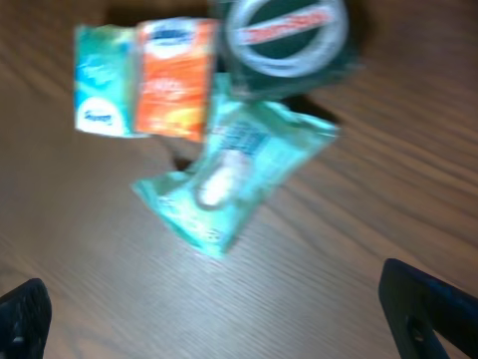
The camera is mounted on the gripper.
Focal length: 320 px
> What's the end-to-end length of the teal wipes packet near (106,56) (cm)? Tell me briefly.
7.2 cm.
> what is distance of the teal wipes packet near (106,56) to the camera
(Unit: cm) Answer in a sentence.
It's about 21.5 cm away.
